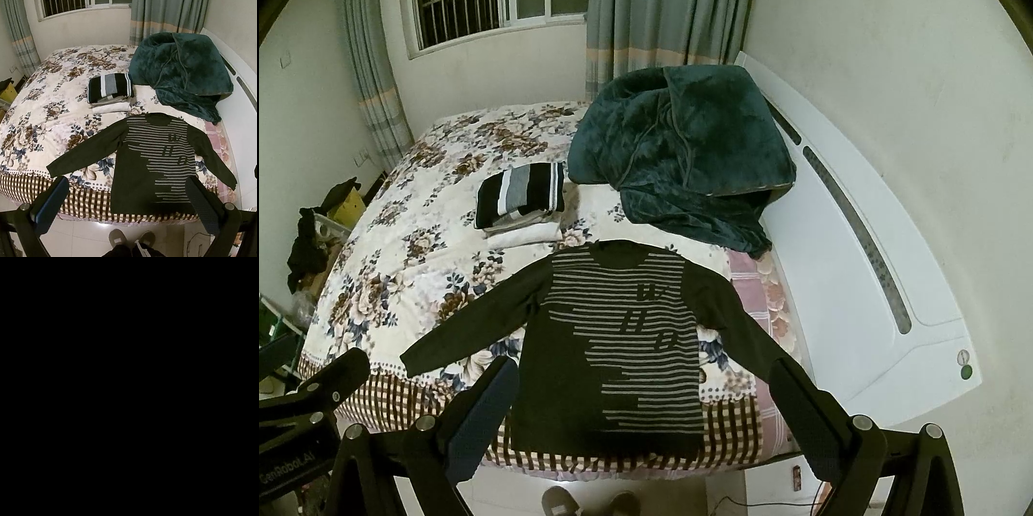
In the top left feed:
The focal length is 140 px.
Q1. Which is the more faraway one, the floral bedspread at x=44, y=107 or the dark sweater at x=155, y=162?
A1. The floral bedspread

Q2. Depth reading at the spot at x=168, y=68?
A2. 105.3 centimetres

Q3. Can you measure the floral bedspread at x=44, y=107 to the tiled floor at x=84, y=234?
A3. 102.8 centimetres

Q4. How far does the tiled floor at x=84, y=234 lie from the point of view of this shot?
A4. 83.0 centimetres

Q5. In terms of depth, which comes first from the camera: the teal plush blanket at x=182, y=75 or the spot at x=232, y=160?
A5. The spot at x=232, y=160

